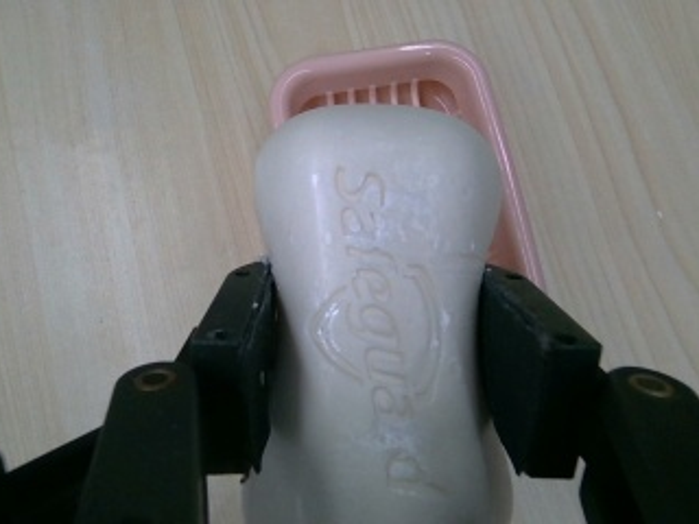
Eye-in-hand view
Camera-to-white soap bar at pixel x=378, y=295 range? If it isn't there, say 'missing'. approx. 0.08 metres
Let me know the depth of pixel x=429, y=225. approx. 0.08 metres
